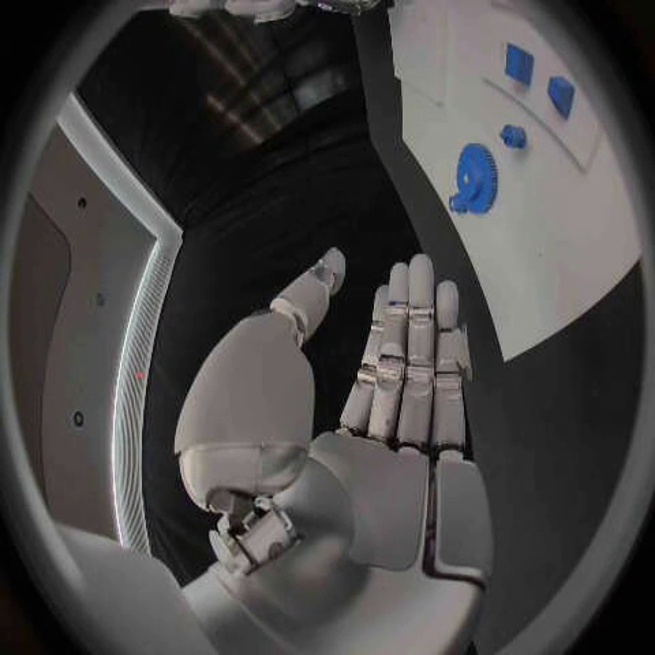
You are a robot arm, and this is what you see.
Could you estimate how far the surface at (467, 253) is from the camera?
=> 19.6 cm
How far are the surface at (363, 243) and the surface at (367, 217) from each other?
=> 12.7 cm
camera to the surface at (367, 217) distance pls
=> 78.9 cm
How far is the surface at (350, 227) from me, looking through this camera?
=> 79.8 cm
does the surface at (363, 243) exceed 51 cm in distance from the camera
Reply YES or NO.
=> YES
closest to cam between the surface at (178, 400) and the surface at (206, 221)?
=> the surface at (178, 400)
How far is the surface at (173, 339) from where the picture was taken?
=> 94.4 cm
